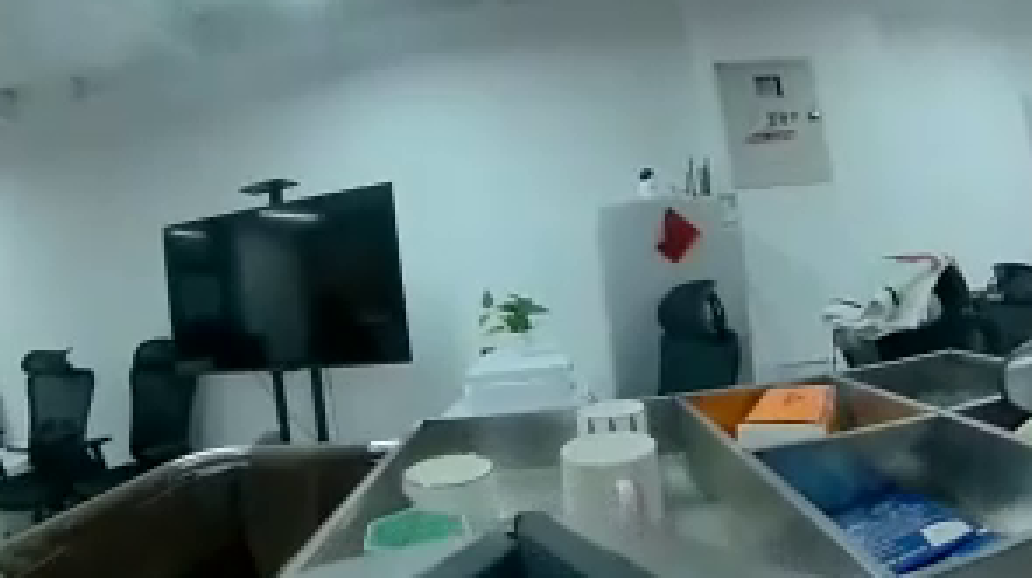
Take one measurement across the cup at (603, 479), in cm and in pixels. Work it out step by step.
Physical size ≈ 8.1 cm
Edges: (561, 479), (659, 479)
Size in the image = 659 - 561 = 98 px
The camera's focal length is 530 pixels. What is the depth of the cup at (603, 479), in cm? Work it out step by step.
Depth = focal length · physical size / size in the image = 530 · 8.1 / 98 = 43.8 cm
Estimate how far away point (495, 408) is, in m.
1.499
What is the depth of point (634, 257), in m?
1.869
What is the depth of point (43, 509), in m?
2.083
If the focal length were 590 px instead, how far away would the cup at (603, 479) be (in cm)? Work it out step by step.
Depth = focal length · physical size / size in the image = 590 · 8.1 / 98 = 48.8 cm
